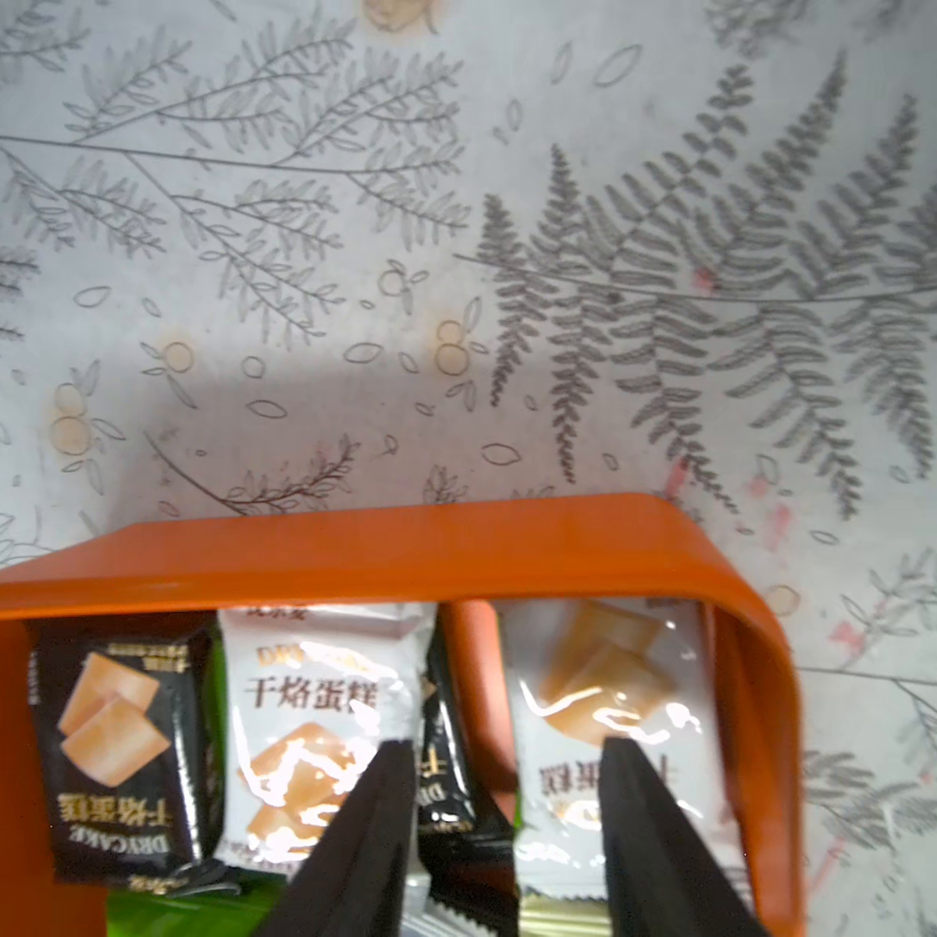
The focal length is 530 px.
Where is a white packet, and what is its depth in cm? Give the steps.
Pixel: (323, 665)
Endpoints: (227, 736), (417, 739)
Size in pixels = √((417 - 227)² + (739 - 736)²) = 190 px
Physical size ≈ 4.4 cm
Depth = focal length · physical size / size in pixels = 530 · 4.4 / 190 = 12.3 cm
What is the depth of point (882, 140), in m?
0.12
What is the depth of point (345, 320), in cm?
14.1
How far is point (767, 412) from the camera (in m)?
0.13
